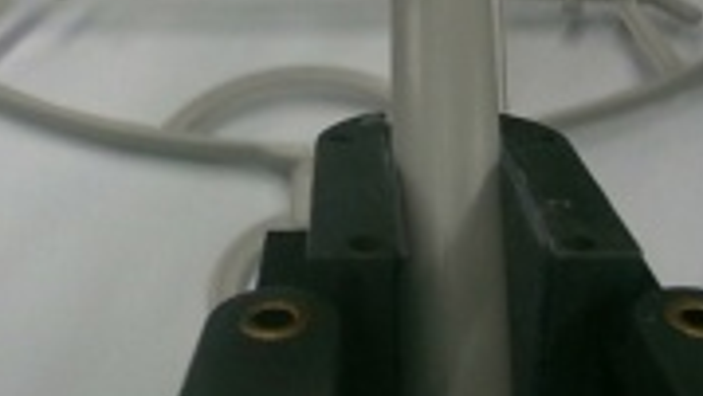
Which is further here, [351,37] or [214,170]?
[351,37]

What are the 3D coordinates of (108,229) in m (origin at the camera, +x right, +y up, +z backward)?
(-0.092, -0.011, -0.327)

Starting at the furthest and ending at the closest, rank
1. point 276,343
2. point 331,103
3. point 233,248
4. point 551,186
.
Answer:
1. point 331,103
2. point 233,248
3. point 551,186
4. point 276,343

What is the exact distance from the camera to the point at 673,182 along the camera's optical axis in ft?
1.137

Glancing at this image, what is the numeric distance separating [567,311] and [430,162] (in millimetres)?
30

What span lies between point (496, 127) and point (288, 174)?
236mm

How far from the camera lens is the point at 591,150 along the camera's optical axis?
1.165ft

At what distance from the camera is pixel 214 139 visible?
342 mm

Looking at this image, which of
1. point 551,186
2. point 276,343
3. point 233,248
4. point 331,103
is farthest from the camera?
point 331,103

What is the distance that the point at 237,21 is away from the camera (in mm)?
392

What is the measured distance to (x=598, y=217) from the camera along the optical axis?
0.085 meters

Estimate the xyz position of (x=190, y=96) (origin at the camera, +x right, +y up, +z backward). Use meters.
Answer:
(-0.069, 0.044, -0.366)

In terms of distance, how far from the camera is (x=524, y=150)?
102 millimetres

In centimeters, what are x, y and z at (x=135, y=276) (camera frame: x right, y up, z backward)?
(-7.9, -2.8, -31.5)

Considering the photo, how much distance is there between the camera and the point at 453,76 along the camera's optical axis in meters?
0.110

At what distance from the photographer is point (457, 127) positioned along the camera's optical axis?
0.105 metres

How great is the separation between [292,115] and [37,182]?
4.15 inches

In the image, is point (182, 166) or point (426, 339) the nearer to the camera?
point (426, 339)

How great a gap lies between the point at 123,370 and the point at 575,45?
0.243 meters

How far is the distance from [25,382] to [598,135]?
24.1 cm

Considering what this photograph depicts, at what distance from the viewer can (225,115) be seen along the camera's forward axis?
1.183 ft
